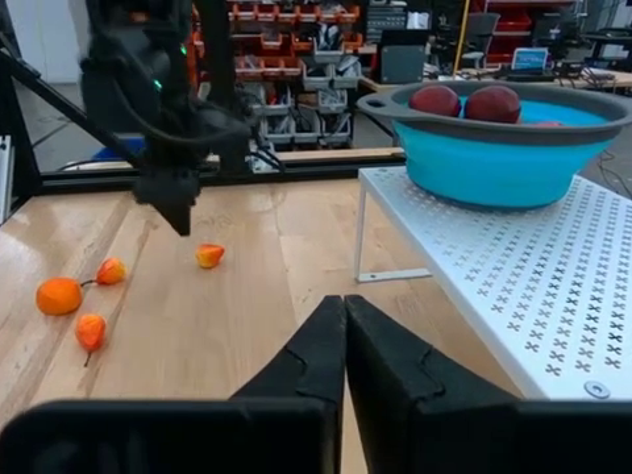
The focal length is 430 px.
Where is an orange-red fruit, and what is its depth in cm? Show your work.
Location: (58, 291)
Endpoints: (59, 278), (59, 315)
Apparent span = 315 - 278 = 37 px
Physical span ≈ 4.0 cm
Depth = focal length · physical span / apparent span = 430 · 4.0 / 37 = 46.5 cm
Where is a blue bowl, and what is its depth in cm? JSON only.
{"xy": [486, 163], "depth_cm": 31.9}
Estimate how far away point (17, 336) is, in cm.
42.9
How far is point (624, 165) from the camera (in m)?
3.381
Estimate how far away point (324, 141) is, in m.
2.476
